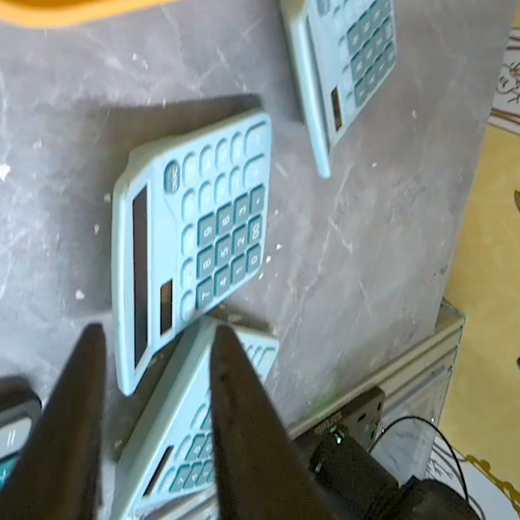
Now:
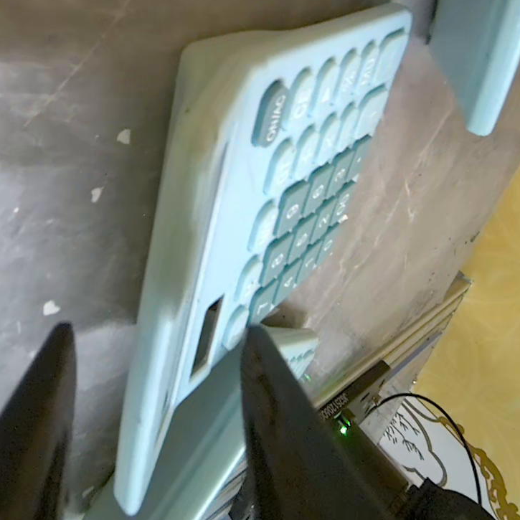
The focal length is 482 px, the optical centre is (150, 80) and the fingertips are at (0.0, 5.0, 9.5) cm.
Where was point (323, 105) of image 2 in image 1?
[209, 170]
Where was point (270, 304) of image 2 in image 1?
[213, 295]
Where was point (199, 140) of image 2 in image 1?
[124, 193]
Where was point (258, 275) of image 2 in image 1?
[194, 271]
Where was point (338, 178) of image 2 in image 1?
[242, 213]
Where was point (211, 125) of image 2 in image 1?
[127, 186]
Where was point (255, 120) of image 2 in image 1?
[163, 181]
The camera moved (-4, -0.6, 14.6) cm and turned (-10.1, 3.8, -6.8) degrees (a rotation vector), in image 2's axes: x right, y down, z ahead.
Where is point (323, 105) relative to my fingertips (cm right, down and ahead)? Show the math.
Match in image 1: (209, 170)
Lens distortion: small
Corrected for the turn = (209, 170) rotated by (10.1, -3.8, 6.8) degrees = (170, 88)
Shift in x = 170 - 323 = -153 px
Pixels from centre = 170 - 150 = 20 px
Depth = (focal length × move right - pixels from centre × move ahead) / shift = (482 × (-4) - 20 × 14.6) / (-153) = (-1928 - 292) / (-153) = -2220 / (-153) = 14.5 cm
Right of the camera = (x - centre x) × depth / focal length = (323 - 150) × 14.5 / 482 = 5.2 cm
Down from the camera = (y - centre y) × depth / focal length = (105 - 80) × 14.5 / 482 = 0.8 cm
From the fingertips = (right, down, depth) - fingertips = (5.2, 0.8, 14.5) - (0.0, 5.0, 9.5) = (5.2, -4.2, 5.0) cm
Between the fingers? no
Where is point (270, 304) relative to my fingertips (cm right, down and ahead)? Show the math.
Match in image 1: (213, 295)
Lens distortion: small
Corrected for the turn = (213, 295) rotated by (10.1, -3.8, 6.8) degrees = (159, 203)
Shift in x = 159 - 270 = -111 px
Pixels from centre = 159 - 150 = 9 px
Depth = (focal length × move right - pixels from centre × move ahead) / shift = (482 × (-4) - 9 × 14.6) / (-111) = (-1928 - 131.4) / (-111) = -2059.4 / (-111) = 18.6 cm
Right of the camera ≈ 4.6 cm
Down from the camera ≈ 8.1 cm
From the fingertips = (right, down, depth) - fingertips = (4.6, 8.1, 18.6) - (0.0, 5.0, 9.5) = (4.6, 3.1, 9.1) cm
Between the fingers? no
